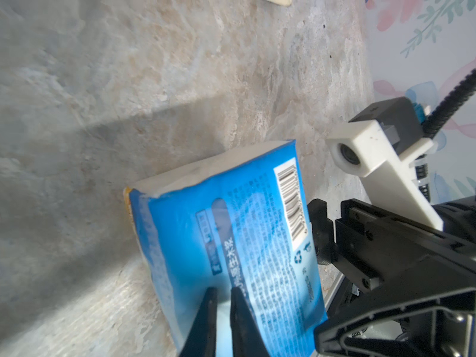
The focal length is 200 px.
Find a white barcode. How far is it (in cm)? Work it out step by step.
Position in the image: (286, 170)
Edges: (284, 162), (298, 245)
Span in pixels = √((298 − 284)² + (245 − 162)²) = 84 px
True span ≈ 4.7 cm
Depth = focal length × true span ÷ span in pixels = 200 × 4.7 ÷ 84 = 11.2 cm
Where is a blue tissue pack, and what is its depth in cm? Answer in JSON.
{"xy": [219, 213], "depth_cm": 9.1}
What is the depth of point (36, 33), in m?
0.096
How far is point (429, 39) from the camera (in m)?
0.391
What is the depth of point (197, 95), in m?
0.153
